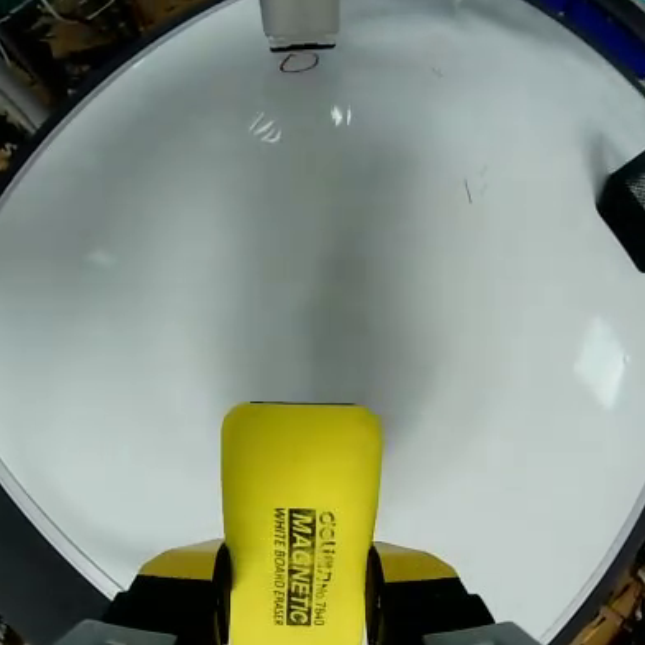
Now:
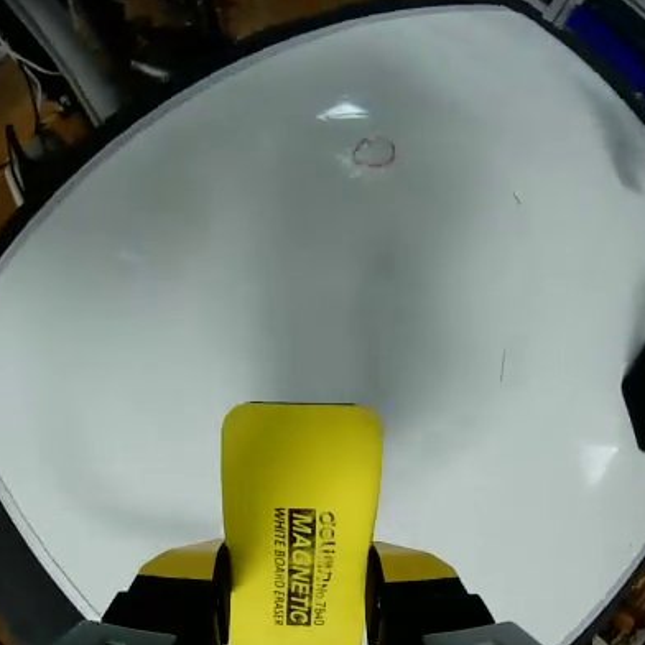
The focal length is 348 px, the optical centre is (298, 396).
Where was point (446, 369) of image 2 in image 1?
[412, 197]
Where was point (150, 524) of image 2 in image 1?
[139, 429]
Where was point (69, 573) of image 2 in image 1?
[66, 530]
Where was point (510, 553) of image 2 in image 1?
[550, 383]
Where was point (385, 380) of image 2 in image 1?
[354, 214]
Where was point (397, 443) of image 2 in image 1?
[385, 269]
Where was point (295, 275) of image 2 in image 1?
[246, 153]
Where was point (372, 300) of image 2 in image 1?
[322, 155]
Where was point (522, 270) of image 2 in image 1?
[458, 118]
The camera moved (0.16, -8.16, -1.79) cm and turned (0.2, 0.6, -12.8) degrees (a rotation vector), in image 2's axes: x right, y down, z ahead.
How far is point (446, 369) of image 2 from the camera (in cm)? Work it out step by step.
In image 1: (412, 197)
Lens distortion: too large to triangulate
Depth: about 18.9 cm
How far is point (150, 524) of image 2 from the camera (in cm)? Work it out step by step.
In image 1: (139, 429)
Lens distortion: too large to triangulate
Depth: about 19.4 cm
